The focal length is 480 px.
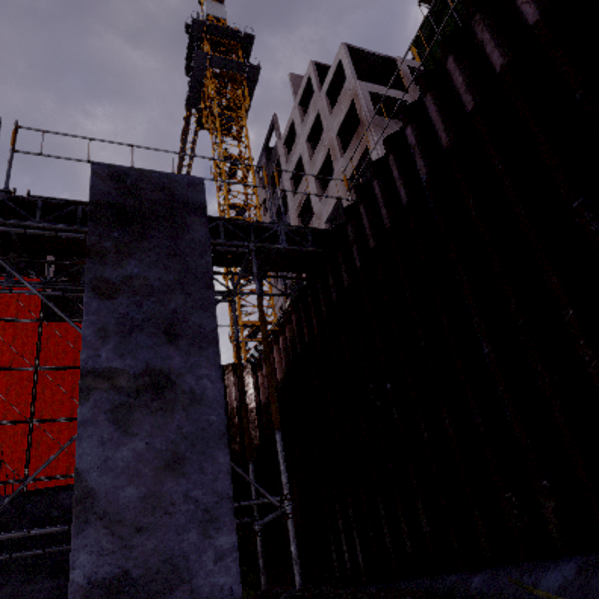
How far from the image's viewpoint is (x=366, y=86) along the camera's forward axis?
2989 centimetres

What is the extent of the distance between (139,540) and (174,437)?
418 millimetres

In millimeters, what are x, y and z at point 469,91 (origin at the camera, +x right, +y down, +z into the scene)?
(1906, -2305, 5384)

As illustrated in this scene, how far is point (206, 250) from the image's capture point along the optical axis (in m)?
2.71

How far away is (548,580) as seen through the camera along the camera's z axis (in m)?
3.26

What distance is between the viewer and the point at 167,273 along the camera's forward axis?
2555mm

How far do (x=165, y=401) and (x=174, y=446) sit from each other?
0.21 m

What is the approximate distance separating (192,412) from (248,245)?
578cm

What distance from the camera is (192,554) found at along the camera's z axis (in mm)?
1893

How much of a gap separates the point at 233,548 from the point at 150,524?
1.13 feet

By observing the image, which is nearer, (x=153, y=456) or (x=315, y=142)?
(x=153, y=456)

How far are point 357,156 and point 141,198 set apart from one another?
27.8m

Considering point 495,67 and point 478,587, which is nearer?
point 478,587

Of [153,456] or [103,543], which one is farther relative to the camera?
[153,456]

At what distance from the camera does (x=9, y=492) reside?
1257 inches

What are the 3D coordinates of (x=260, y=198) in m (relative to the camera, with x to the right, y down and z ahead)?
(-3.61, -9.75, 48.55)

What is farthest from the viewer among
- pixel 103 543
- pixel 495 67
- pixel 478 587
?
pixel 495 67

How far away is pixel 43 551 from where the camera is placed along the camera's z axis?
610 cm

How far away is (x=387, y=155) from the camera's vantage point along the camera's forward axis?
6993 mm

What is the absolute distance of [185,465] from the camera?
2.07 m

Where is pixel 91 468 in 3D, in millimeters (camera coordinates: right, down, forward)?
(-818, 672, 1958)

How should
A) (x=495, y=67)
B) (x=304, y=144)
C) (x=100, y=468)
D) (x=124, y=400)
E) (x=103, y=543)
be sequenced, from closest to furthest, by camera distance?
1. (x=103, y=543)
2. (x=100, y=468)
3. (x=124, y=400)
4. (x=495, y=67)
5. (x=304, y=144)

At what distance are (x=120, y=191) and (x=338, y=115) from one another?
3156 cm
